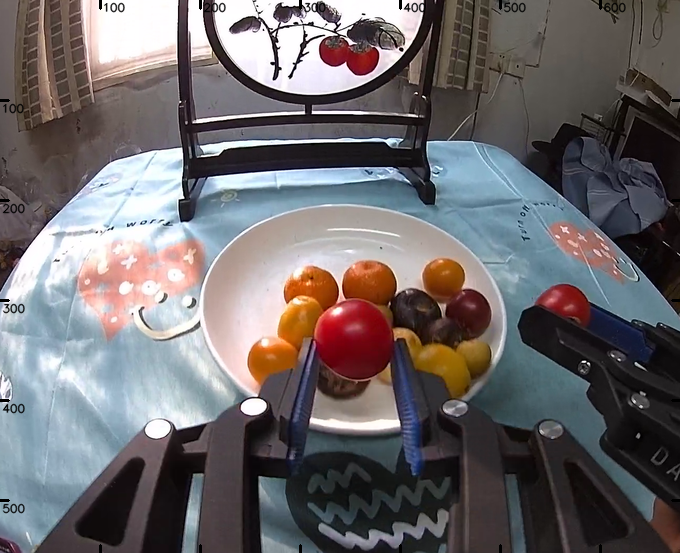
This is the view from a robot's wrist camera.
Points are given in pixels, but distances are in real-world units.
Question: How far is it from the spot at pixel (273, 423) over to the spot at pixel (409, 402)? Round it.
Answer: 4 cm.

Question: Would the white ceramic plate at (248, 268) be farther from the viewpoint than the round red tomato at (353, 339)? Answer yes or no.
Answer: Yes.

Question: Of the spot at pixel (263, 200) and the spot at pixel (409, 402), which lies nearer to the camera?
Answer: The spot at pixel (409, 402).

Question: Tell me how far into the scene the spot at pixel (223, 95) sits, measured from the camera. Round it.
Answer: 87 cm.

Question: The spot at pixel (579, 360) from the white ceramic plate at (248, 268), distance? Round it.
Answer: 27 cm.

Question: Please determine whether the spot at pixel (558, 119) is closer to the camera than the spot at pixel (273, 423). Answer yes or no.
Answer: No.

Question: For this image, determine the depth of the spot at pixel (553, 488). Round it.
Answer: 4 cm.

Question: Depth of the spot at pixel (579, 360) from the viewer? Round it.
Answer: 9 cm.

